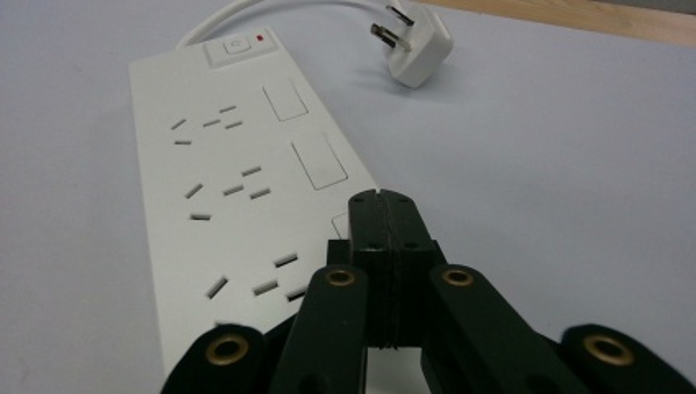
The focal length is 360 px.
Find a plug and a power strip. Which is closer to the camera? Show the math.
Plug: at (419, 40), depth ≈ 18.9 cm
Power strip: at (255, 173), depth ≈ 14.1 cm
Depths: 14.1 < 18.9
Answer: power strip
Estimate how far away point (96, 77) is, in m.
0.234
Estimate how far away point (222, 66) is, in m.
0.189
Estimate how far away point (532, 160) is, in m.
0.169
